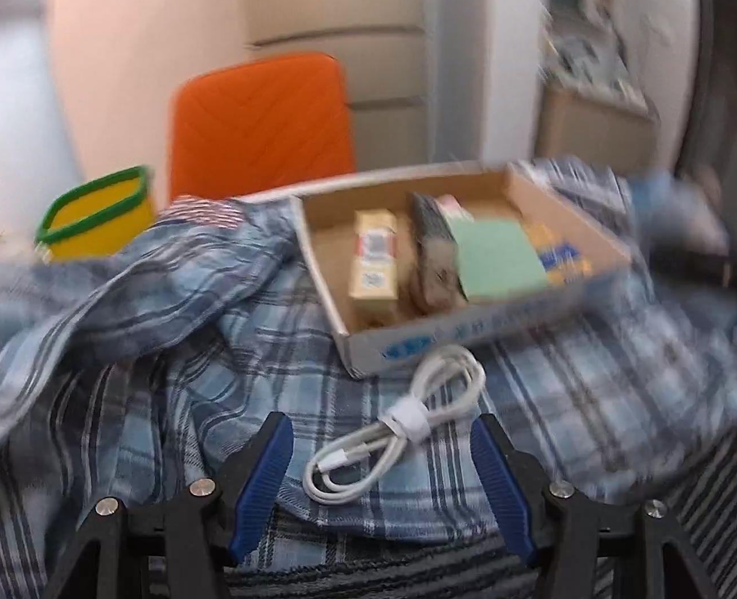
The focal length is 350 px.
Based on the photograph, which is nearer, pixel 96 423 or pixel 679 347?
pixel 96 423

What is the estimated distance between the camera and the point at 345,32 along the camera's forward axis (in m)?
0.76

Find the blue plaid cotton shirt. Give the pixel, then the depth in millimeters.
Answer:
[197,347], 206 millimeters

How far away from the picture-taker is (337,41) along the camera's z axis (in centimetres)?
77.4

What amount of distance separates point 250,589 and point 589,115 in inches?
65.48

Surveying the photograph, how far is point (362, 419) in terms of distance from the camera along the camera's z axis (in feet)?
0.59

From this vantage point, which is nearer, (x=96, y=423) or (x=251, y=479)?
(x=251, y=479)

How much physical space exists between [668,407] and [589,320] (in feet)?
0.30

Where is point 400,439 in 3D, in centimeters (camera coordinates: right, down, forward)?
(1.5, 6.6, 15.6)

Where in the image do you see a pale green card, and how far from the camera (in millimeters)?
(496, 255), 242 millimeters

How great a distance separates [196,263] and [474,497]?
238 mm

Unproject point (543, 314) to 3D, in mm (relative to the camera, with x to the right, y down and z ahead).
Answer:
(119, 8, 218)

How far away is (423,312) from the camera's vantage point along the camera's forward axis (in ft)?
0.75

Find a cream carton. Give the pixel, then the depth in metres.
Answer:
(373, 262), 0.191 metres

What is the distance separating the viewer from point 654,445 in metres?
0.14

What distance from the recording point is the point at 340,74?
0.49 m

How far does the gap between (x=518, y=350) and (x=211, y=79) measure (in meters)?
0.65

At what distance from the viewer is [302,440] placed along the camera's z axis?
17.4 cm

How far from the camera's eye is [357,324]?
0.608 ft

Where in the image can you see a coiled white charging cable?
(399,433)

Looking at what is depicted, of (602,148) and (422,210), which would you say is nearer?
(422,210)
